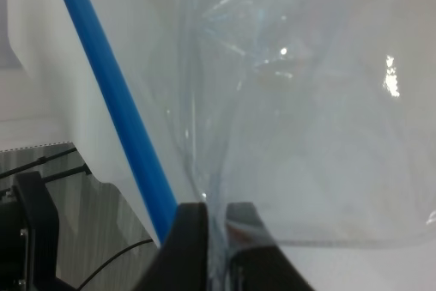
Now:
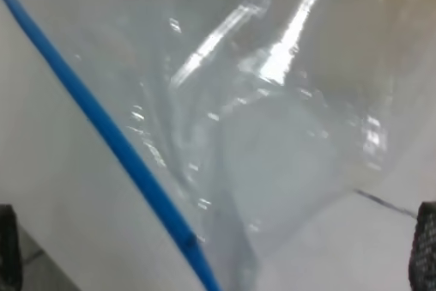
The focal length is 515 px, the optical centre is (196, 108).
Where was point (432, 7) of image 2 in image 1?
out of view
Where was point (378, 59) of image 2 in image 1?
out of view
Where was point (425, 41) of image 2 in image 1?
out of view
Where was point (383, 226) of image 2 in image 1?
out of view
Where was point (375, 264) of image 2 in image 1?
out of view
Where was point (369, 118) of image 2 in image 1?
out of view
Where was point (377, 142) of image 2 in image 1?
out of view
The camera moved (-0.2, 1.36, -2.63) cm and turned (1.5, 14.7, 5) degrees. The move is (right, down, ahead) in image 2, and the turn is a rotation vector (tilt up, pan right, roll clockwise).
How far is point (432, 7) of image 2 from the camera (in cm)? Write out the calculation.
In image 1: out of view, so can't triangulate
Depth ≈ 20.1 cm
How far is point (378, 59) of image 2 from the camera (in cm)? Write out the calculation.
In image 1: out of view, so can't triangulate
Depth ≈ 21.9 cm
